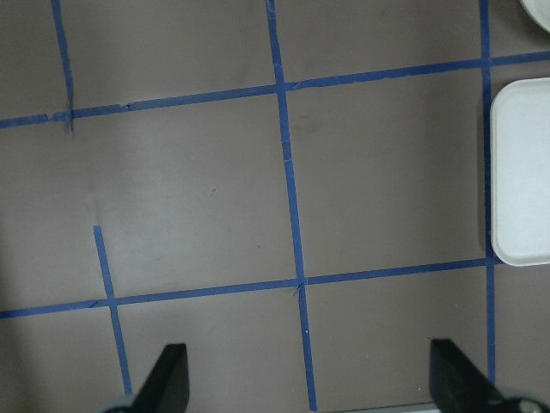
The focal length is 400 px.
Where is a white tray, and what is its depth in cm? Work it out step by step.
Pixel: (520, 111)
Endpoints: (520, 81), (520, 265)
Size in the image = 265 - 81 = 184 px
Actual size: about 22.5 cm
Distance from the camera = focal length * actual size / size in the image = 400 * 22.5 / 184 = 48.9 cm
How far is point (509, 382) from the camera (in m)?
0.537
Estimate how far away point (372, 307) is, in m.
0.519
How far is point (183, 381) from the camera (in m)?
0.139
